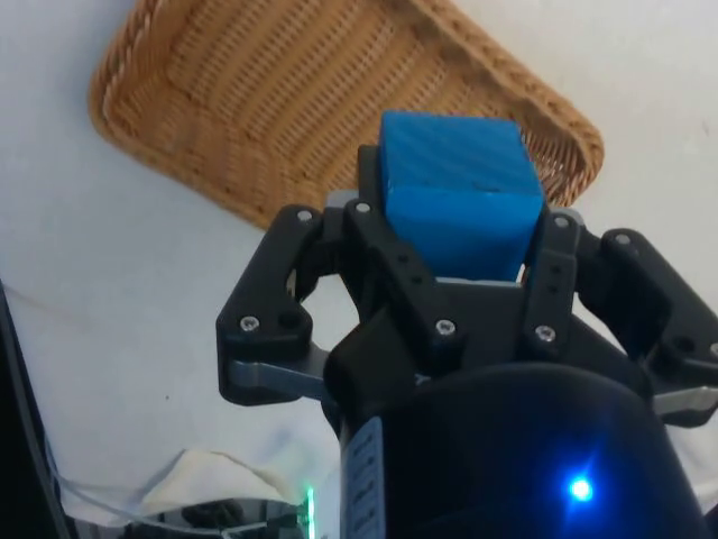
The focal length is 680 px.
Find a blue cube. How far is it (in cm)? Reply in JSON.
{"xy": [460, 180], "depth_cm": 18.2}
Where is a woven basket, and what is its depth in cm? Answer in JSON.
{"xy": [250, 100], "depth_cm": 45.5}
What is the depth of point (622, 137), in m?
0.52
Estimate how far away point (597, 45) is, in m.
0.46
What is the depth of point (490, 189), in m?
0.18
